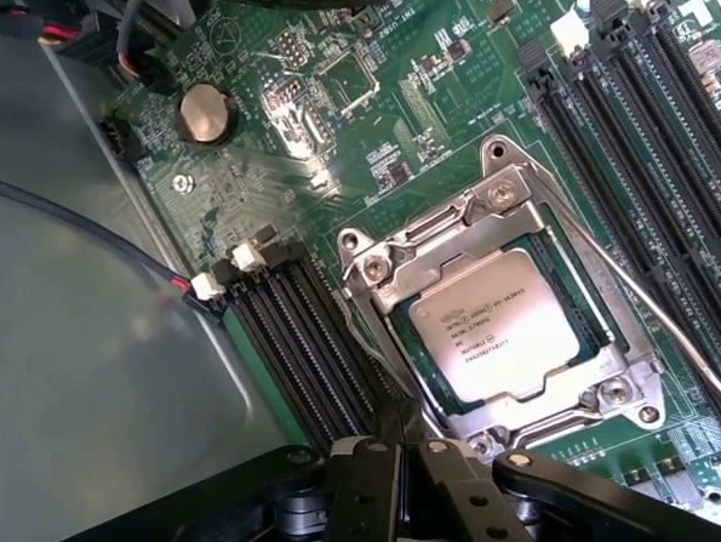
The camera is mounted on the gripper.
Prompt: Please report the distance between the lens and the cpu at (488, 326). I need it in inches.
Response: About 5.9 in from the camera.

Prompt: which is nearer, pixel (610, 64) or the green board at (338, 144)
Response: Closer: pixel (610, 64)

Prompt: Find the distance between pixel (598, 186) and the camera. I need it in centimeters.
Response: About 13.9 cm.

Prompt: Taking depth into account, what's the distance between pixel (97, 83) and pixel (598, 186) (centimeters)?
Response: I'd say 19.0 cm.

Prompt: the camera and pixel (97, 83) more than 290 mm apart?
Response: Nope

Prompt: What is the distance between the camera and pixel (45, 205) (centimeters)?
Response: I'd estimate 14.4 cm.

